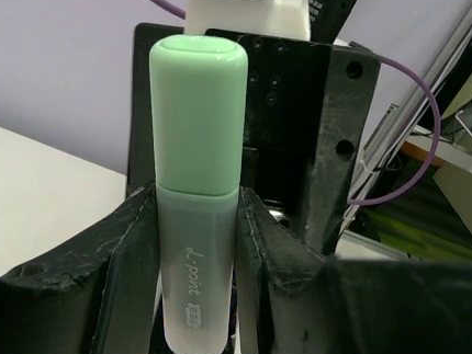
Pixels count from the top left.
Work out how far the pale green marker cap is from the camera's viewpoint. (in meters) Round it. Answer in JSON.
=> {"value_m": 0.10}
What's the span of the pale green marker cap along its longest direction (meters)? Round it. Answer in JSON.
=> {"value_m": 0.04}
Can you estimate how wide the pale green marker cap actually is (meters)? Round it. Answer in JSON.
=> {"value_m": 0.02}
